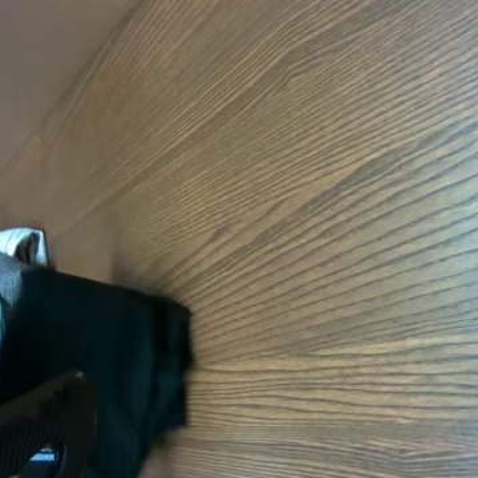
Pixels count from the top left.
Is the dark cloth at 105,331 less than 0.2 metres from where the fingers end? no
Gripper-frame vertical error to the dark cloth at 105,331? 0.187 metres down
